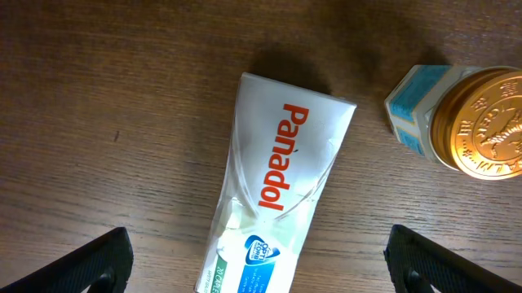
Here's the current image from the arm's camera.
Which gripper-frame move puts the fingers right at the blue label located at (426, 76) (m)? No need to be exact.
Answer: Right 0.07 metres, then up 0.05 metres, then forward 0.05 metres
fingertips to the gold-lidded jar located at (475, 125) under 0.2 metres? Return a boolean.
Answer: True
